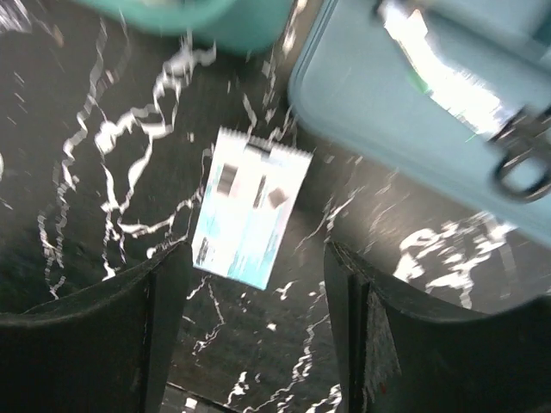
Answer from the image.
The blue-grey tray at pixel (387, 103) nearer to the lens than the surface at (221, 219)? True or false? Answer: True
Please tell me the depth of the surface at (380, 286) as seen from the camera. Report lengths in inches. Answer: 3.6
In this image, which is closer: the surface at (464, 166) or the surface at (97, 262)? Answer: surface at (464, 166)
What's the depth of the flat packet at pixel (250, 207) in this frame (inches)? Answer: 8.9
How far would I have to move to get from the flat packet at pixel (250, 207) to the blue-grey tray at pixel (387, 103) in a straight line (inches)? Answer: 4.2
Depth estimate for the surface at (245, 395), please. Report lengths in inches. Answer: 11.3
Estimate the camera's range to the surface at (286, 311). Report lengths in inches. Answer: 10.0
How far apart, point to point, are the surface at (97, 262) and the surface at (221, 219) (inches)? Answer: 4.2
